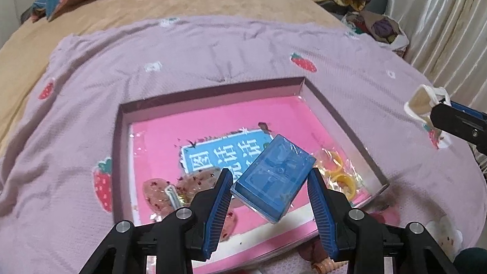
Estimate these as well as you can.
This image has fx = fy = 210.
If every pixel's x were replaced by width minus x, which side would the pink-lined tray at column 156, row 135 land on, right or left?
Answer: Right
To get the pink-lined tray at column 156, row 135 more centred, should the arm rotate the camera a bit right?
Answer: No
